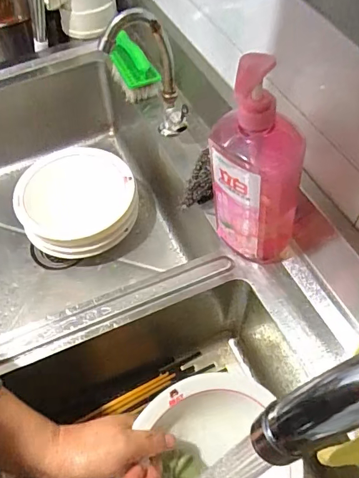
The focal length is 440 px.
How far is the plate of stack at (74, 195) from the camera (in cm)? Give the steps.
Edge pixels: (13, 194), (134, 194)
True size across the view ≈ 21.7 cm
Size in the image = 134 - 13 = 121 px
Depth = focal length * true size / size in the image = 440 * 21.7 / 121 = 78.9 cm
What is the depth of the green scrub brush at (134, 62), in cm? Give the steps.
Edge pixels: (119, 32), (154, 95)
True size across the view ≈ 12.8 cm
Size in the image = sqrt((154 - 119)^2 + (95 - 32)^2) = 72 px
Depth = focal length * true size / size in the image = 440 * 12.8 / 72 = 78.2 cm
